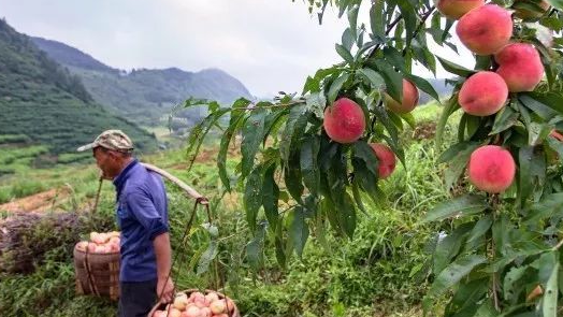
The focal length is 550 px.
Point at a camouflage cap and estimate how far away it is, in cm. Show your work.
Pixel: (110, 142)
Edge pixels: (77, 148), (130, 140)
Span in pixels = √((130 − 77)² + (148 − 140)²) = 54 px
Actual span ≈ 32.4 cm
Depth = focal length × actual span ÷ span in pixels = 550 × 32.4 ÷ 54 = 330.0 cm
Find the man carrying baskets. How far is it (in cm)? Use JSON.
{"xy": [135, 244], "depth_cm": 328.5}
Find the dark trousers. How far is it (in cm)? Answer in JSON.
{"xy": [135, 307], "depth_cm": 339.3}
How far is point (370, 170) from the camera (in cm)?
151.6
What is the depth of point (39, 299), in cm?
439.0
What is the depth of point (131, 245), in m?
3.308
